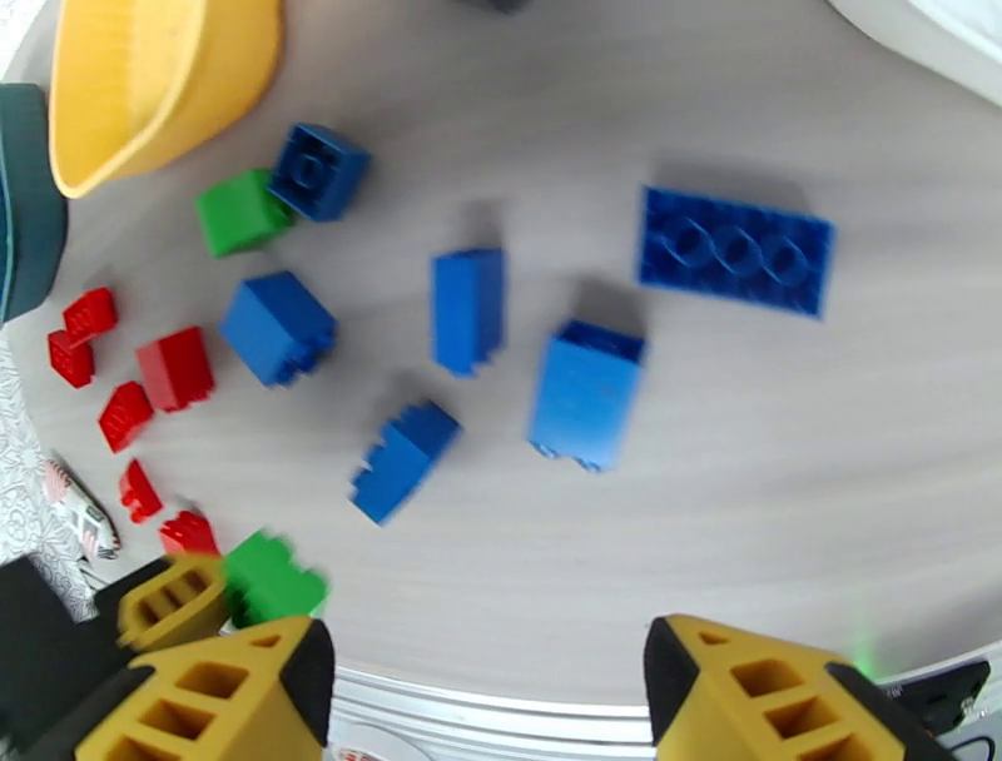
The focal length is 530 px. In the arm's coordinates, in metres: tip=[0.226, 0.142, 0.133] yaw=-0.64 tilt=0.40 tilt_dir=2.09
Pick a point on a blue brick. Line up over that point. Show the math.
Blue brick: at (712, 247)
Going straight down, the gripper lands at: (604, 454)
Offset right in the picture: about 0.030 m
Offset up in the picture: about 0.068 m
Picture right, in the arm's axes = (cos(yaw), sin(yaw)) = (cos(-0.64), sin(-0.64)) = (0.802, -0.597)
Picture up, in the arm's axes = (-sin(yaw), cos(yaw)) = (0.597, 0.802)
Move = offset right * picture right + offset up * picture up = 0.030 * (0.802, -0.597) + 0.068 * (0.597, 0.802) = (0.065, 0.037) m
New position = tip + move = (0.226, 0.142) + (0.065, 0.037) = (0.291, 0.179) m
Distance to move = sqrt(0.065^2 + 0.037^2) = 0.075 m
Lined up before moving (within 0.02 m)? 0.075 >= 0.02, so no
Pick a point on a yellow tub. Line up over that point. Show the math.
Yellow tub: at (150, 75)
Going straight down, the gripper lands at: (604, 454)
Offset right in the picture: about -0.272 m
Offset up in the picture: about 0.188 m
Picture right, in the arm's axes = (cos(yaw), sin(yaw)) = (cos(-0.64), sin(-0.64)) = (0.802, -0.597)
Picture up, in the arm's axes = (-sin(yaw), cos(yaw)) = (0.597, 0.802)
Move = offset right * picture right + offset up * picture up = -0.272 * (0.802, -0.597) + 0.188 * (0.597, 0.802) = (-0.106, 0.313) m
New position = tip + move = (0.226, 0.142) + (-0.106, 0.313) = (0.120, 0.455) m
Distance to move = sqrt((-0.106)^2 + 0.313^2) = 0.330 m
Lined up before moving (within 0.02 m)? 0.330 >= 0.02, so no
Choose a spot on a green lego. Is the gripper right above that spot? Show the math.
Green lego: at (242, 215)
Going straight down, the gripper lands at: (604, 454)
Offset right in the picture: about -0.157 m
Offset up in the picture: about 0.082 m
Picture right, in the arm's axes = (cos(yaw), sin(yaw)) = (cos(-0.64), sin(-0.64)) = (0.802, -0.597)
Picture up, in the arm's axes = (-sin(yaw), cos(yaw)) = (0.597, 0.802)
Move = offset right * picture right + offset up * picture up = -0.157 * (0.802, -0.597) + 0.082 * (0.597, 0.802) = (-0.077, 0.159) m
New position = tip + move = (0.226, 0.142) + (-0.077, 0.159) = (0.149, 0.301) m
Distance to move = sqrt((-0.077)^2 + 0.159^2) = 0.177 m
Lined up (within 0.02 m)? 0.177 >= 0.02, so no
